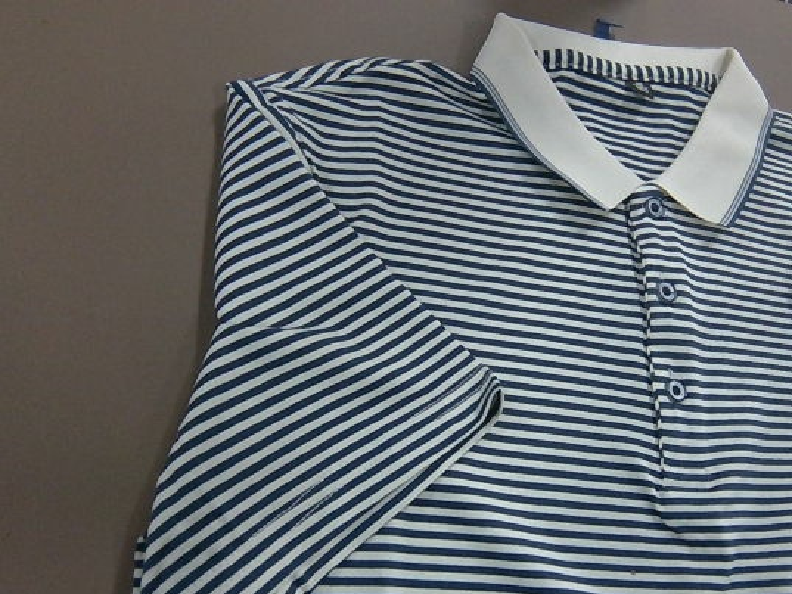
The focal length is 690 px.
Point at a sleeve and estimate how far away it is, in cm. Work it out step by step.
Location: (335, 398)
Opposite edges: (196, 383), (481, 435)
Apparent span = sqrt((481 - 196)**2 + (435 - 383)**2) = 290 px
True span ~ 11.5 cm
Depth = focal length * true span / apparent span = 690 * 11.5 / 290 = 27.4 cm
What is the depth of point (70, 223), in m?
0.273
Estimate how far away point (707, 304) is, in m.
0.353
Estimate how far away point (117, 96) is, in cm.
29.8
